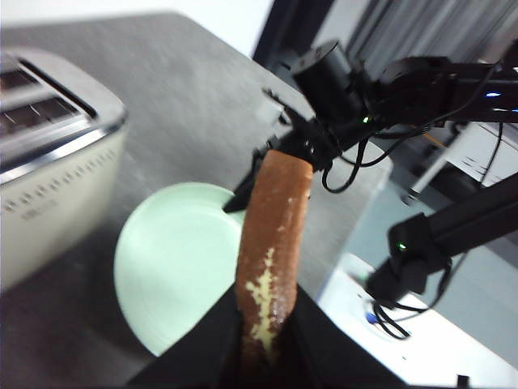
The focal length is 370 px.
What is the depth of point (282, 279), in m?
0.08
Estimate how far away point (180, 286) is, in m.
0.41
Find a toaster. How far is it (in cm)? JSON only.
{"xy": [48, 179], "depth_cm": 31.6}
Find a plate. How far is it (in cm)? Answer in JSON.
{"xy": [174, 268], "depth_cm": 41.4}
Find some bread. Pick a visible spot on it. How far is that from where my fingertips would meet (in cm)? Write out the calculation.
Where the fingertips would meet: at (268, 283), depth: about 12.3 cm
Bread: at (271, 235), depth: about 8.4 cm
Ahead = object depth - fingertip depth = 8.4 - 12.3 = -3.9 cm
Right of the fingertips: about 0.0 cm
Down from the fingertips: about -2.0 cm
Total distance = sqrt(ahead^2 + right^2 + down^2) = sqrt((-3.9)^2 + 0.0^2 + (-2.0)^2) = 4.4 cm
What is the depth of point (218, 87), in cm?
89.7
